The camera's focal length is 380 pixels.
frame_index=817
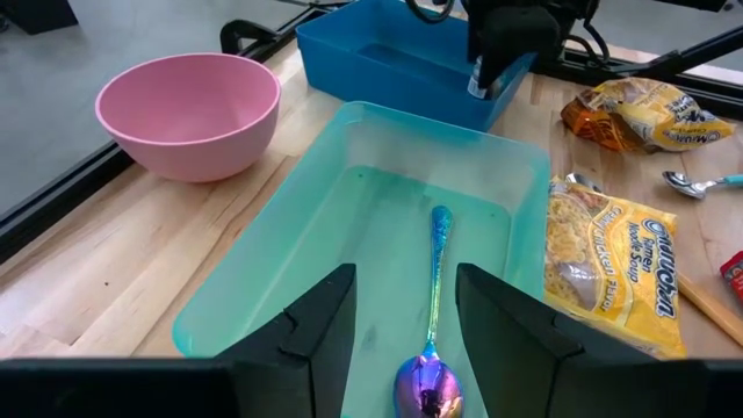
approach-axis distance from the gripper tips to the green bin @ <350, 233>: 20 cm.
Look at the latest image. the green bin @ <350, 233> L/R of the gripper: Left.
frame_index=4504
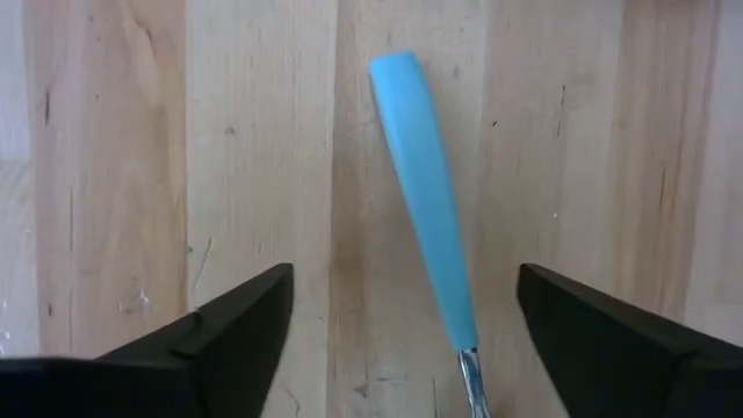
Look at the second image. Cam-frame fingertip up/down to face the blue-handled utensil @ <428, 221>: Up.
